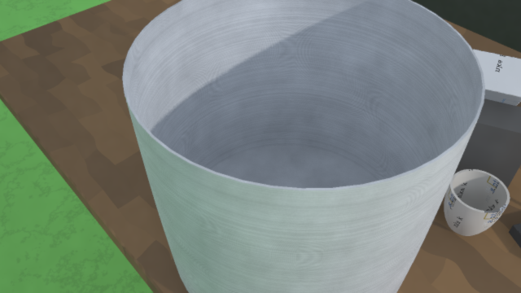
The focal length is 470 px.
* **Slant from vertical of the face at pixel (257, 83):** 1 degree
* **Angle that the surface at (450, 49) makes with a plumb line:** 0 degrees
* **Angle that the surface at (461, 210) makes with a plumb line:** 1 degree
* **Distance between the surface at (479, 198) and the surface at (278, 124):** 0.212 metres
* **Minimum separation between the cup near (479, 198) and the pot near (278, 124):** 0.030 metres
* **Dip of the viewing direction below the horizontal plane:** 45 degrees
